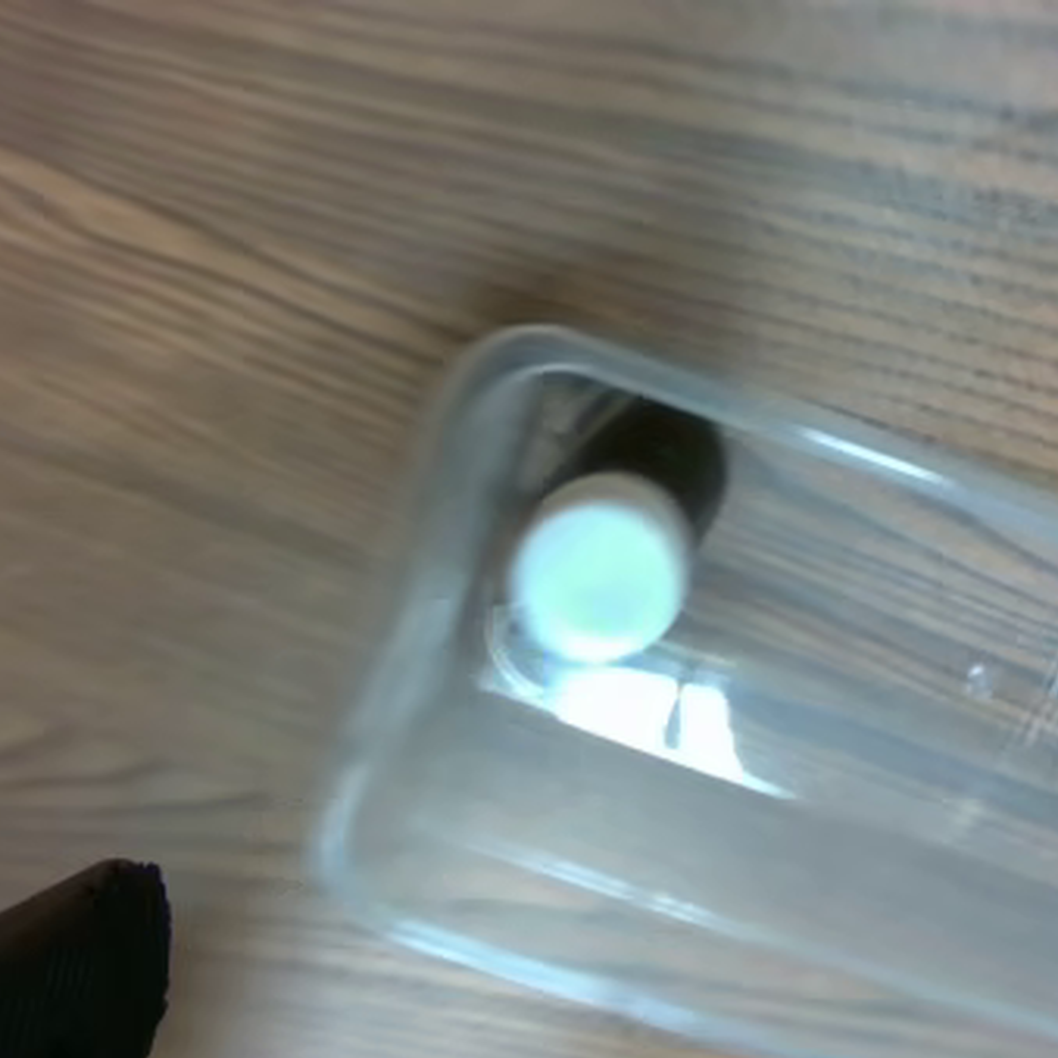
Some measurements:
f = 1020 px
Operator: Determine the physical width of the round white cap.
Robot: 3.0 cm
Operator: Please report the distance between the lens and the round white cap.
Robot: 17.0 cm
